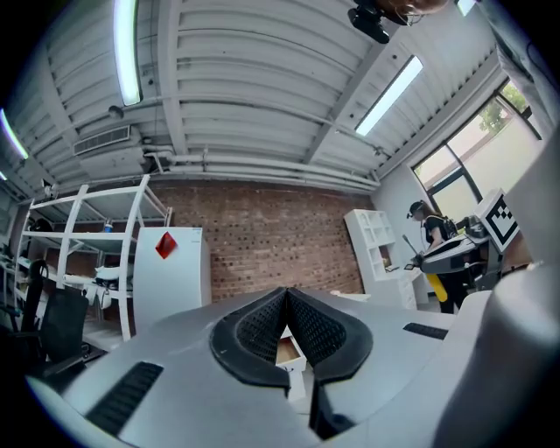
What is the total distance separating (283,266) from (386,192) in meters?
2.699

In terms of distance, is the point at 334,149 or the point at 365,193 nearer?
the point at 334,149

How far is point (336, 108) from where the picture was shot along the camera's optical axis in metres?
1.301

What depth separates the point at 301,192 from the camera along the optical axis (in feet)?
7.196

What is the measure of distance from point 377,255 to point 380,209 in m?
1.388

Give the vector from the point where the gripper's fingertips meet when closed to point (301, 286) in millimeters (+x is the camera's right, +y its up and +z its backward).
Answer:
(216, -747, -1447)

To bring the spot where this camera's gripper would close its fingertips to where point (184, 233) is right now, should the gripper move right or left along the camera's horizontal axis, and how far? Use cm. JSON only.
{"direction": "left", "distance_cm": 73.4}

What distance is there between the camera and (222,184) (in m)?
1.794

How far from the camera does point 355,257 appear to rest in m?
2.004

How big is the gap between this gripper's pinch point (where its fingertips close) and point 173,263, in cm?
100.6

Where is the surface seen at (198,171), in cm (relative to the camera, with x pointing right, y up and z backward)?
(-112.1, 67.0, -150.5)

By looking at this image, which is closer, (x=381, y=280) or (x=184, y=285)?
(x=184, y=285)

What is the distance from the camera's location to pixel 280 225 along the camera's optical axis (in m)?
1.818

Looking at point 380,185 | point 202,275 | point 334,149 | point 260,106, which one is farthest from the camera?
point 380,185

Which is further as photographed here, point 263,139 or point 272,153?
point 272,153

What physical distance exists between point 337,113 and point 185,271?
224.3cm

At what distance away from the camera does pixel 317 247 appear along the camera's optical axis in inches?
73.14

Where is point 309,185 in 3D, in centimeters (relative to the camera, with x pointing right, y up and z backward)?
(46.2, 67.7, -229.9)

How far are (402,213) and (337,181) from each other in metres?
1.543

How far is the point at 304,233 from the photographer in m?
1.884

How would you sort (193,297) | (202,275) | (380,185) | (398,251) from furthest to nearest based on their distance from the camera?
(380,185)
(398,251)
(202,275)
(193,297)

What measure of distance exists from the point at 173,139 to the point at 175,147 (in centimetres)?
11.8

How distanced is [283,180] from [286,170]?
0.240 meters

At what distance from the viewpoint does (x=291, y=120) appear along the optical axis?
4.865ft

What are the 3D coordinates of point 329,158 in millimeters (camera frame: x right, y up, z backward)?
(822, 1149, -2172)

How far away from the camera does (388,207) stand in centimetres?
242.3

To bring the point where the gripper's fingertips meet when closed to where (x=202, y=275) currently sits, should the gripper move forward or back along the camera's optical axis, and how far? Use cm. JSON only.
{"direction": "forward", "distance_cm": 74.2}
